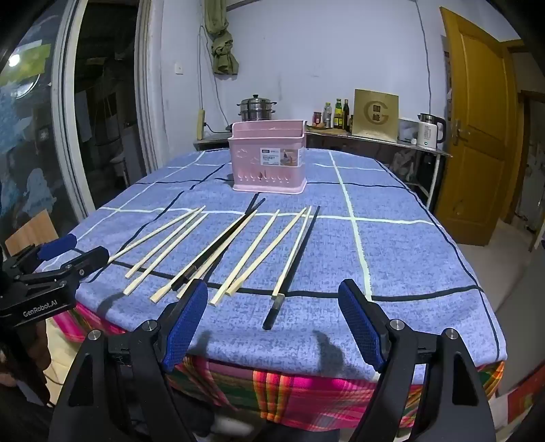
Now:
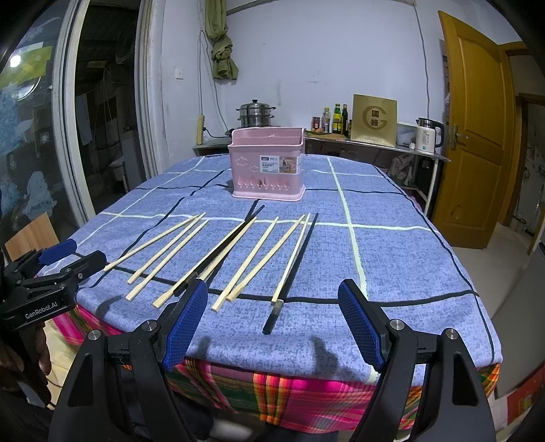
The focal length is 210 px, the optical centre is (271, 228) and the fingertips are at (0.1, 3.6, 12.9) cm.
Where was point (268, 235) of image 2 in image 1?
[268, 228]
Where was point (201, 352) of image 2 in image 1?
[198, 348]
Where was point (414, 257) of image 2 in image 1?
[418, 250]
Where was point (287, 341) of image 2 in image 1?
[288, 336]
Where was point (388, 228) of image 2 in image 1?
[391, 222]
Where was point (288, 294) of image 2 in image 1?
[289, 288]
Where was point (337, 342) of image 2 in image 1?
[340, 338]
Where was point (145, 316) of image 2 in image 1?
[142, 310]
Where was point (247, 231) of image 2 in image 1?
[247, 224]
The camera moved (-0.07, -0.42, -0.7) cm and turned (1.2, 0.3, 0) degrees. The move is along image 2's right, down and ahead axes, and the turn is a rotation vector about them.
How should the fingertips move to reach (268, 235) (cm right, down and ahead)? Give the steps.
In image 1: (268, 228)
Lens distortion: small
Corrected for the turn = (268, 228) rotated by (-1.2, -0.3, 0) degrees = (267, 232)
Shift in y = 232 − 235 = -3 px, too small to triangulate
Depth by eye ≈ 30.1 cm
Right of the camera = (x − centre x) × depth ÷ focal length = (268 − 271) × 30.1 ÷ 210 = -0.4 cm
Down from the camera = (y − centre y) × depth ÷ focal length = (235 − 228) × 30.1 ÷ 210 = 1.0 cm
From the fingertips = (right, down, depth) − fingertips = (-0.4, 1.0, 30.1) − (0.1, 3.6, 12.9) = (-0.5, -2.6, 17.2) cm
Is that point where the fingertips would close? no
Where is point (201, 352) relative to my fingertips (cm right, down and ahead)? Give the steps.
In image 1: (198, 348)
Lens distortion: too large to triangulate
Depth by eye ≈ 13.6 cm
Right of the camera ≈ -5.5 cm
Down from the camera ≈ 9.7 cm
From the fingertips = (right, down, depth) − fingertips = (-5.5, 9.7, 13.6) − (0.1, 3.6, 12.9) = (-5.6, 6.1, 0.7) cm
Is that point where the fingertips would close? no
